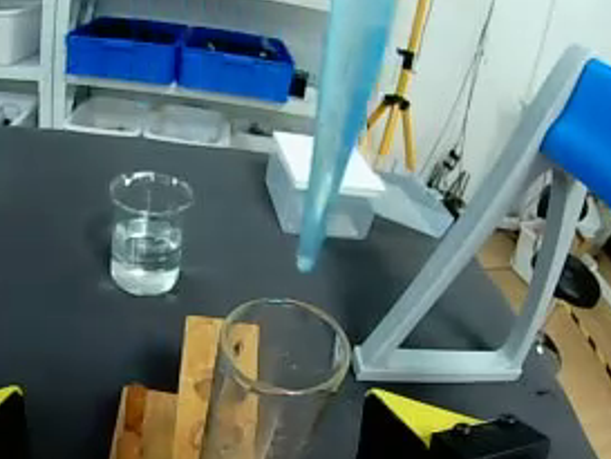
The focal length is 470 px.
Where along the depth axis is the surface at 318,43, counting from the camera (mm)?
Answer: 2178 millimeters
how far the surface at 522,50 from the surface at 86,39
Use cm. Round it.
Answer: 226 centimeters
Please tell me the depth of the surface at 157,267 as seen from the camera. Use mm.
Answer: 352 millimeters
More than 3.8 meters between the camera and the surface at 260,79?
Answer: no
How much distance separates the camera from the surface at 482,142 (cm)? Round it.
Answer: 263 centimeters
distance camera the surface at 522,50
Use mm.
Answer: 2369 millimeters
